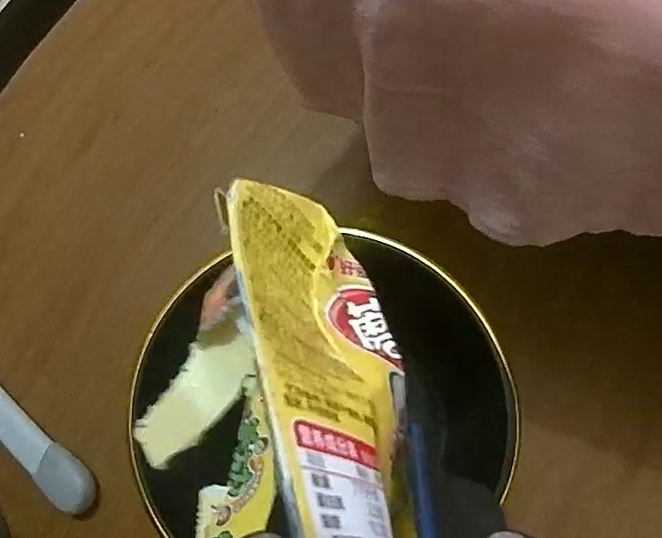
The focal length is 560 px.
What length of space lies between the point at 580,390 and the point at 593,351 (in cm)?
4.3

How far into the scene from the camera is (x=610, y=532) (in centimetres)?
46.6

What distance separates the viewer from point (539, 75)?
224mm

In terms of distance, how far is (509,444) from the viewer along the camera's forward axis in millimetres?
297

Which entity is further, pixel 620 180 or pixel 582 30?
pixel 620 180

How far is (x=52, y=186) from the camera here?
685 mm

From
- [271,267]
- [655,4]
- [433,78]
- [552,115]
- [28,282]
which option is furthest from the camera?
[28,282]

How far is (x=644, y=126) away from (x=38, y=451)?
657mm

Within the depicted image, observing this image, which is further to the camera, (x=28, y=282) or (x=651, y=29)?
(x=28, y=282)

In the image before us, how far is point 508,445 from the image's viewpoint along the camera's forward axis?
0.973 feet

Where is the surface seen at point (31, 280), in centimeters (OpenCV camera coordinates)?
(-39.4, 0.8, 65.2)

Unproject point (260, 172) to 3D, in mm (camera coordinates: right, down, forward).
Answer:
(-82, -112, 635)

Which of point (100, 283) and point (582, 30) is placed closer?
point (582, 30)

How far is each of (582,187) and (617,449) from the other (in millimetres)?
351

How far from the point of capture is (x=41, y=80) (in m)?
0.75

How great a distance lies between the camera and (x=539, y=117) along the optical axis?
0.24m

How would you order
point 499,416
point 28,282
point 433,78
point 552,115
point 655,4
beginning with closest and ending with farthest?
point 655,4 → point 552,115 → point 433,78 → point 499,416 → point 28,282

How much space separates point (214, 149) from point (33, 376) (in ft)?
1.19

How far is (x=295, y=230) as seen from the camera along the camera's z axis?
0.12 meters

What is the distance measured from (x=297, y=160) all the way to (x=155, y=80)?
0.25 metres

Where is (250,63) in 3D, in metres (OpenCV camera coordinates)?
(-0.108, -0.267, 0.683)

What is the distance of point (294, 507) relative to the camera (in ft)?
0.24

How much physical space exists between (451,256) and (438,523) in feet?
1.65
